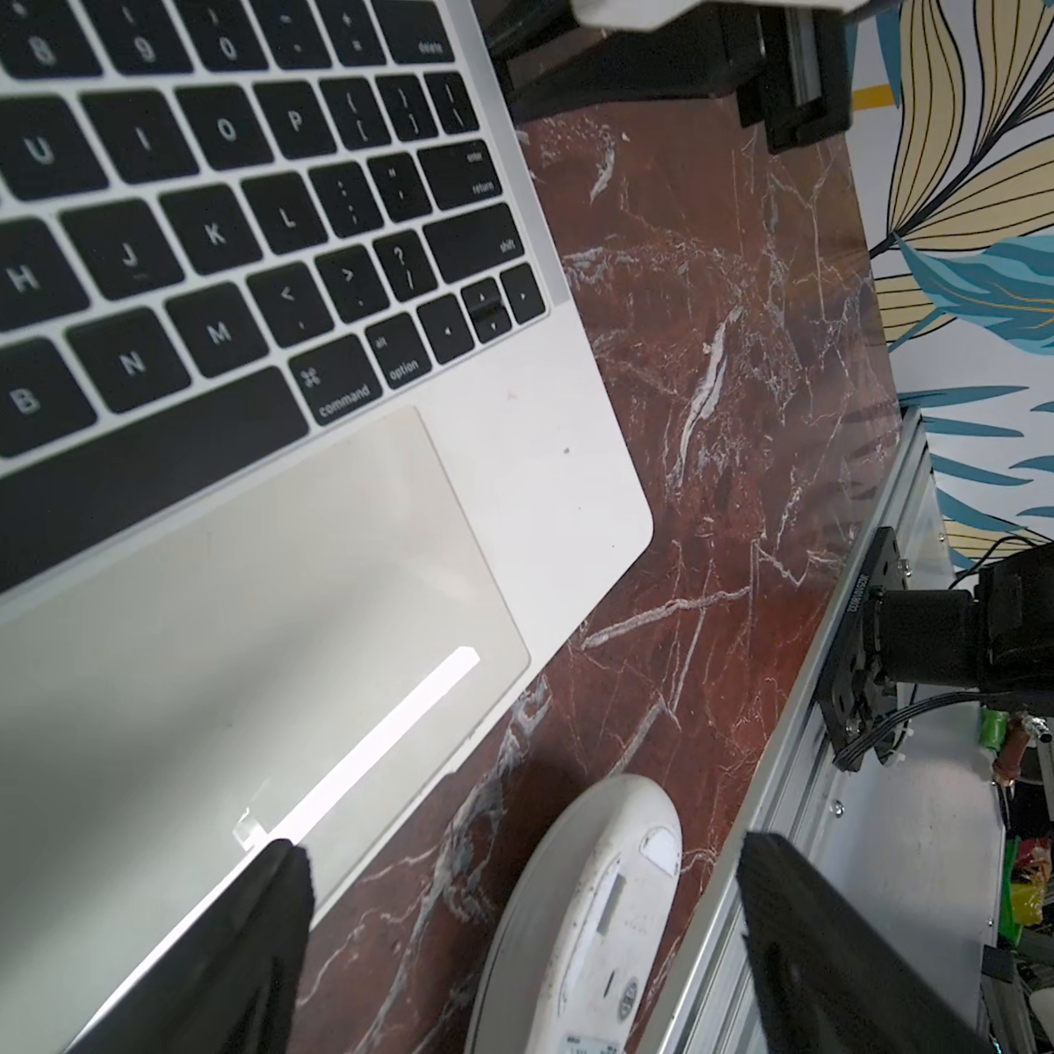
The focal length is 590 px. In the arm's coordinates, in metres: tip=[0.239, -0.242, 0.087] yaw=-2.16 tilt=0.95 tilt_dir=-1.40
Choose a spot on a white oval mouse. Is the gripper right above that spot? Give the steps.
White oval mouse: pixel (584, 911)
Spot straight below the gripper: (325, 776)
Offset right in the image: about 0.061 m
Offset up in the image: about -0.040 m
Image right, in the arm's axes = (cos(yaw), sin(yaw)) = (cos(-2.16), sin(-2.16)) = (-0.556, -0.831)
Image up, in the arm's axes = (-sin(yaw), cos(yaw)) = (0.831, -0.556)
Move = offset right * image right + offset up * image up = 0.061 * (-0.556, -0.831) + (-0.040) * (0.831, -0.556) = (-0.067, -0.028) m
Target = tip + move = (0.239, -0.242) + (-0.067, -0.028) = (0.172, -0.270) m
Distance to move = sqrt((-0.067)^2 + (-0.028)^2) = 0.073 m
Lined up (within 0.02 m)? 0.073 >= 0.02, so no
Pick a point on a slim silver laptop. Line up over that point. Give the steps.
Slim silver laptop: pixel (505, 458)
Spot straight below the gripper: (325, 776)
Offset right in the image: about 0.056 m
Offset up in the image: about 0.081 m
Image right, in the arm's axes = (cos(yaw), sin(yaw)) = (cos(-2.16), sin(-2.16)) = (-0.556, -0.831)
Image up, in the arm's axes = (-sin(yaw), cos(yaw)) = (0.831, -0.556)
Move = offset right * image right + offset up * image up = 0.056 * (-0.556, -0.831) + 0.081 * (0.831, -0.556) = (0.036, -0.092) m
Target = tip + move = (0.239, -0.242) + (0.036, -0.092) = (0.275, -0.334) m
Distance to move = sqrt(0.036^2 + (-0.092)^2) = 0.099 m
Lined up already (within 0.02 m)? 0.099 >= 0.02, so no
